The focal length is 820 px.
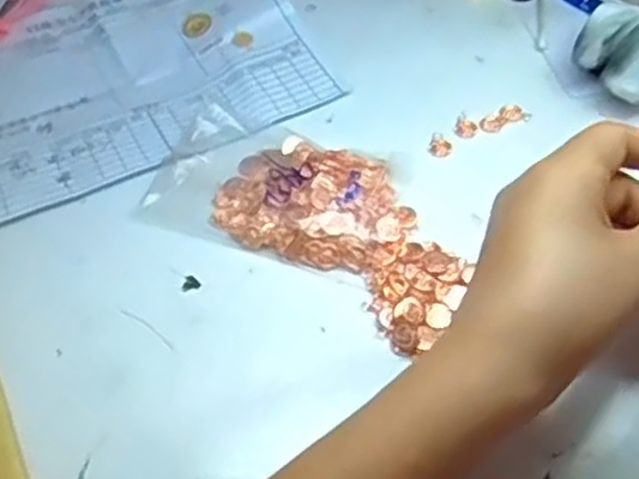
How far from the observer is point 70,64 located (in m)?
0.465

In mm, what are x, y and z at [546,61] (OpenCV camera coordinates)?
(124, -99, 457)

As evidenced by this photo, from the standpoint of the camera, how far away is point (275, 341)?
35.5 centimetres

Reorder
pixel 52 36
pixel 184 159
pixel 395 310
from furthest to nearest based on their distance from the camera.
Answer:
pixel 52 36 → pixel 184 159 → pixel 395 310

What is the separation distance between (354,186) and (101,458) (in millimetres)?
163

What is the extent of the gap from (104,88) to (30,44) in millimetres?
59

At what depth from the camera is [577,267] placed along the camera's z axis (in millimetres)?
266

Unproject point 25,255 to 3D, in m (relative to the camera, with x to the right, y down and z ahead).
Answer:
(-0.137, 0.007, 0.378)

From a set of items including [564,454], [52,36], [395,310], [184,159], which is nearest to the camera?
[564,454]

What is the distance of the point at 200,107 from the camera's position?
1.428 ft

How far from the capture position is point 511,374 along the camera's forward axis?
0.255 meters

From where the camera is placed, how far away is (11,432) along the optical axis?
0.323 meters

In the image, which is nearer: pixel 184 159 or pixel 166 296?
pixel 166 296

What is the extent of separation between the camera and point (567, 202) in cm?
28.9

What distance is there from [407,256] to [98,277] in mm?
141

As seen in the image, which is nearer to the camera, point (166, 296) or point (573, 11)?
point (166, 296)

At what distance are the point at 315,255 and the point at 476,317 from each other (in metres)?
0.123

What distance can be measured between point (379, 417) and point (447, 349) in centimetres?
3.0

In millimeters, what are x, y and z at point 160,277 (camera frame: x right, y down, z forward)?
(-74, 17, 377)

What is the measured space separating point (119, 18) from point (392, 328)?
26.0cm

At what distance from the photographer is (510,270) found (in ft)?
0.895

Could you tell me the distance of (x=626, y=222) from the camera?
330 millimetres

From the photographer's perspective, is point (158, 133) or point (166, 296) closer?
point (166, 296)
